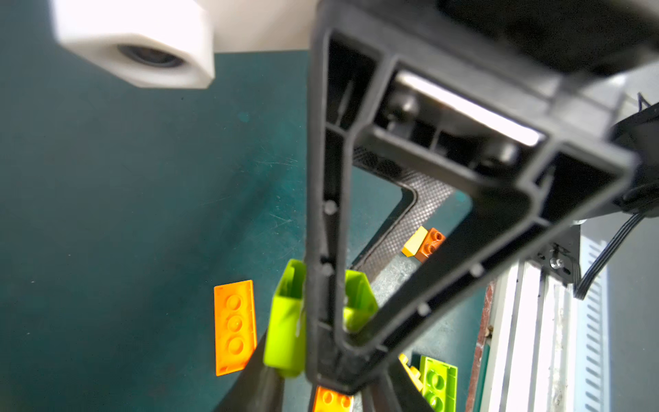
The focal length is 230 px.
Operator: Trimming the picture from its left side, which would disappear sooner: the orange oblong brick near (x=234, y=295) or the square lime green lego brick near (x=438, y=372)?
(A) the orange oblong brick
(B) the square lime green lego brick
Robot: A
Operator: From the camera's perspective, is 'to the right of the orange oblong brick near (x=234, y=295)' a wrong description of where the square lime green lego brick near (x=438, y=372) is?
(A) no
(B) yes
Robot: A
